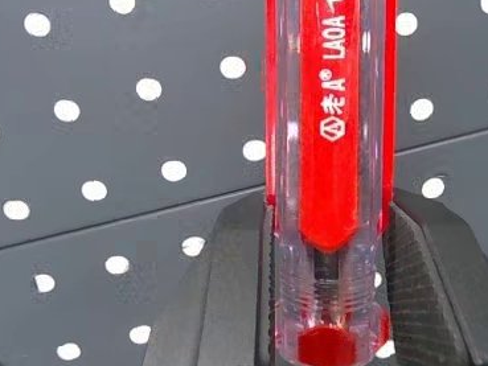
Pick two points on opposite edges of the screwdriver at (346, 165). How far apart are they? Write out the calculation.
Actual span ~ 2.2 cm
Endpoints: (266, 165), (392, 165)
Span in pixels = 392 - 266 = 126 px
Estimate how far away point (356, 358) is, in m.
0.095
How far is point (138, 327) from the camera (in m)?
0.151
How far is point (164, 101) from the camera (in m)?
0.141
